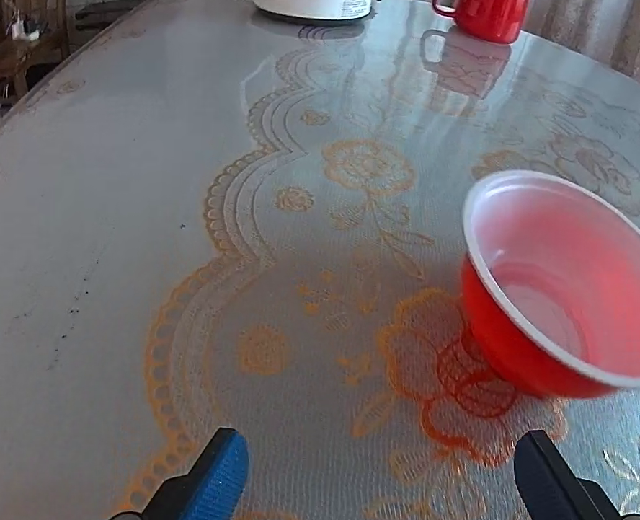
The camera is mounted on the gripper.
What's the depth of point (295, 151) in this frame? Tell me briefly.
About 247 mm.
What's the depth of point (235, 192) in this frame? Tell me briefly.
About 217 mm.
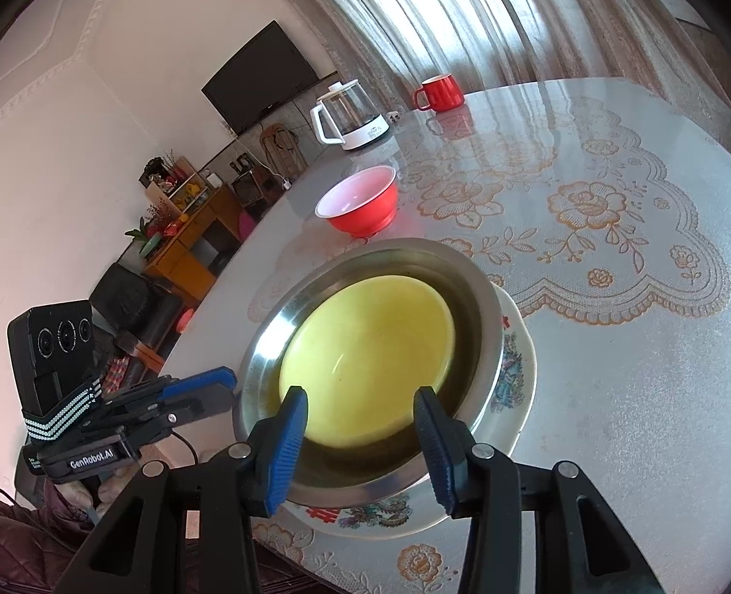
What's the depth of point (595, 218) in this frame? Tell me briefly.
About 212 mm.
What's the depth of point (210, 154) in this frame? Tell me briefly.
About 2466 mm.
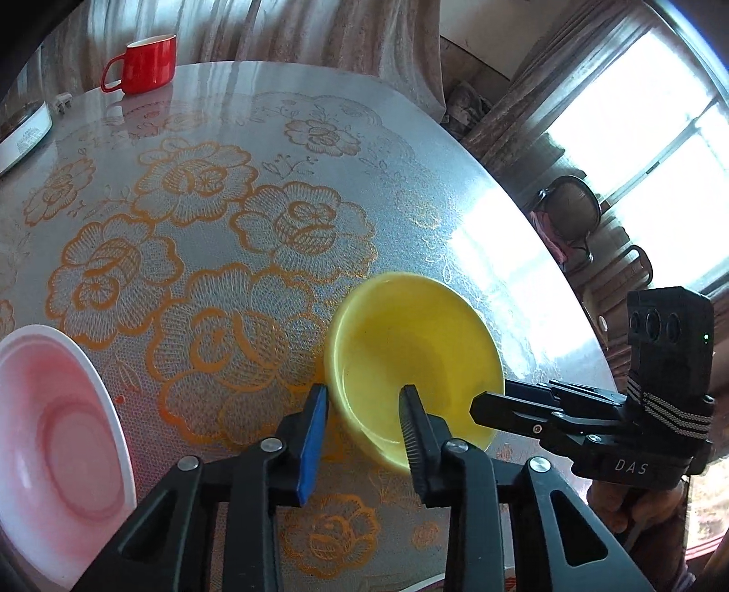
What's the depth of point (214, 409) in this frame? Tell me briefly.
About 127 mm.
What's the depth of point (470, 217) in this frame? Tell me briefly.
About 314 mm.
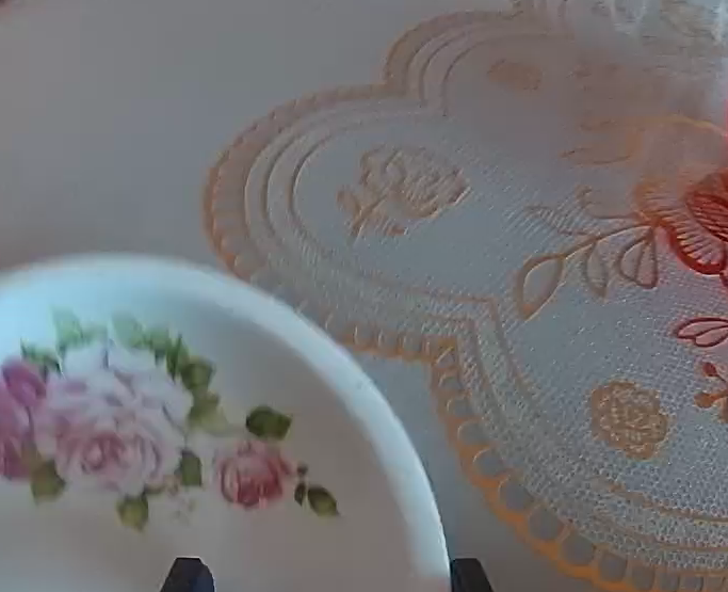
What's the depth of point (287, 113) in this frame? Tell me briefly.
About 219 mm.
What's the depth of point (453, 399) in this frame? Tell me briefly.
About 156 mm.
